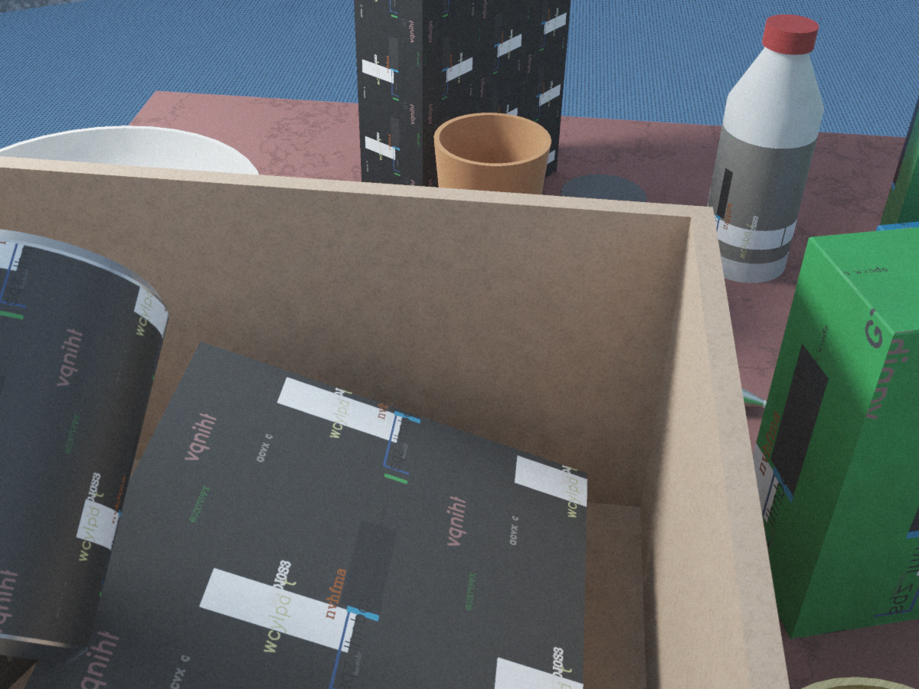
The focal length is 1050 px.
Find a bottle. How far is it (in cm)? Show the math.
Location: (766, 152)
Edges: (734, 280), (796, 15)
Size in pixels = √((796 − 734)² + (280 − 15)²) = 272 px
True size ≈ 16.9 cm
Depth = focal length × true size / size in pixels = 1050 × 16.9 / 272 = 65.2 cm
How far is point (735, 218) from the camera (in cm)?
66.9
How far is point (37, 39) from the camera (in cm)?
257.1
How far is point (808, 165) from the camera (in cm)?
65.3
